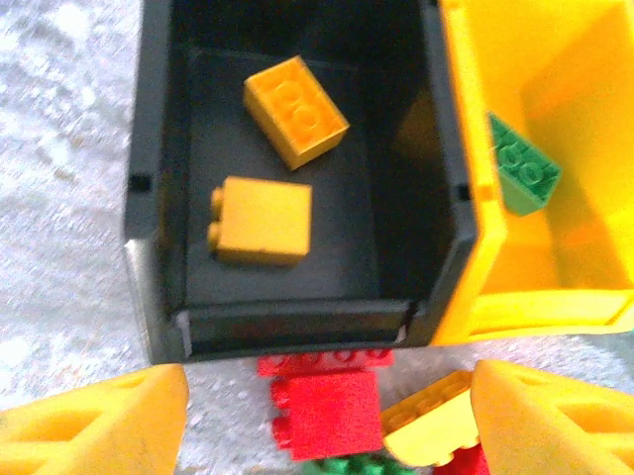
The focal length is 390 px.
Consider two claims. First: the red brick at pixel (x=327, y=412) is farther from the lens than the green brick at pixel (x=520, y=162). Second: the green brick at pixel (x=520, y=162) is farther from the lens than the red brick at pixel (x=327, y=412). Which one is wrong, the second claim or the first claim?

the first claim

Comparing closeness to the camera, which of these claims is a mistake: the green brick at pixel (x=520, y=162) is nearer or the red brick at pixel (x=327, y=412) is nearer?

the green brick is nearer

In a mirror-image copy of the picture, is the green brick at pixel (x=520, y=162) farther left than the red brick at pixel (x=327, y=412)?

yes

Reading the photo as a north-up map, which of the red brick at pixel (x=327, y=412) or the green brick at pixel (x=520, y=162) would you reach first when walking in from its southern edge?

the red brick

In a top-bottom mirrored copy of this photo, which side shows the green brick at pixel (x=520, y=162), left or right?

right

